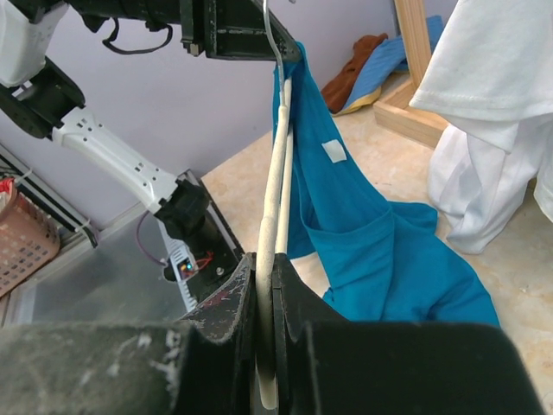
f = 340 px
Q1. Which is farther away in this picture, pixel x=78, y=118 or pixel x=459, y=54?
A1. pixel x=78, y=118

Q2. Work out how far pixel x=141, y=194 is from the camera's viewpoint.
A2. 22 in

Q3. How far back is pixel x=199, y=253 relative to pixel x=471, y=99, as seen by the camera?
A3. 16 in

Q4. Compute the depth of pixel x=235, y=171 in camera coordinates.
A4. 33 in

